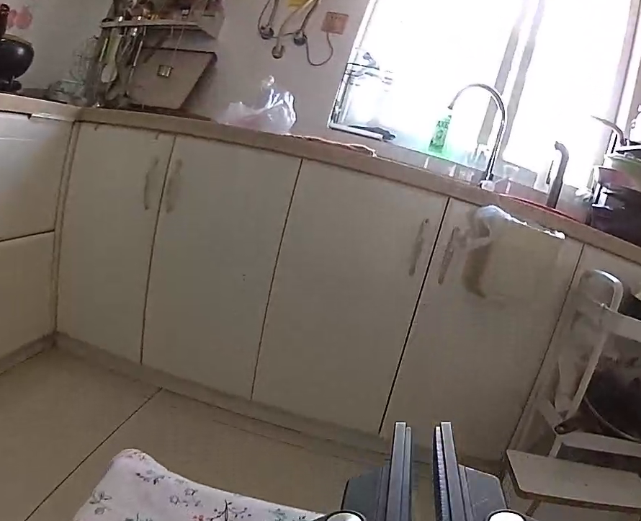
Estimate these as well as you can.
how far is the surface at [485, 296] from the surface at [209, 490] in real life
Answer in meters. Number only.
0.78

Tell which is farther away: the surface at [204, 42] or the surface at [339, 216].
surface at [204, 42]

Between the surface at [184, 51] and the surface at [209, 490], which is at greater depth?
surface at [184, 51]

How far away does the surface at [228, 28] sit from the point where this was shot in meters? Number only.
1.61

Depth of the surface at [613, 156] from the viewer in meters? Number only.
1.21

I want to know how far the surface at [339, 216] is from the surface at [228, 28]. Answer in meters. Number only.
1.08

